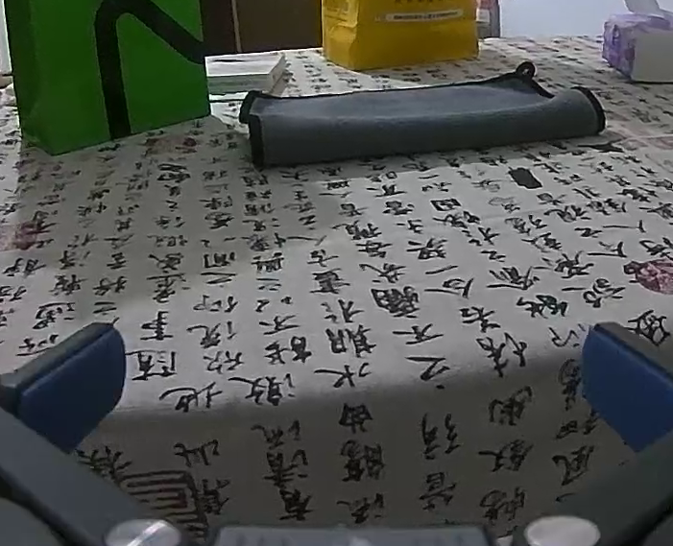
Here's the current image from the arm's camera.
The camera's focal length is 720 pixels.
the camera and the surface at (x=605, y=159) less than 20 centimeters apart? No.
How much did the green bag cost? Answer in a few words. Can't tell from the photo.
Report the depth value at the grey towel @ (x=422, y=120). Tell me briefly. Its depth is about 55.1 centimeters.
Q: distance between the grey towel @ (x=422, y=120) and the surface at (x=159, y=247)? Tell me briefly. Close to 24.0 centimeters.
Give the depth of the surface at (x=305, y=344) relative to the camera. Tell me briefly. About 32.5 centimeters from the camera.
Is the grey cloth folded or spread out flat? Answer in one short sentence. The grey cloth is folded.
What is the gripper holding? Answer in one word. Nothing
